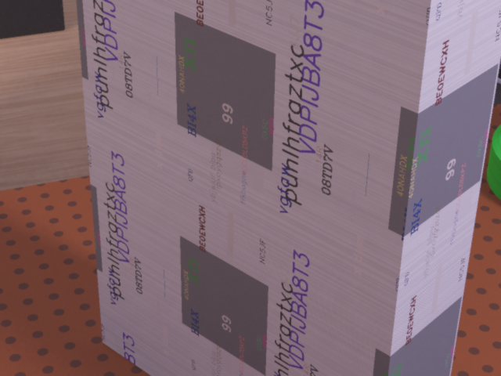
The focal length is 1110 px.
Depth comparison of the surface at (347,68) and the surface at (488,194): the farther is the surface at (488,194).
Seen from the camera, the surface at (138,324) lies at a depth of 58.9 cm.
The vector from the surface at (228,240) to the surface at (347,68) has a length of 12.4 cm.
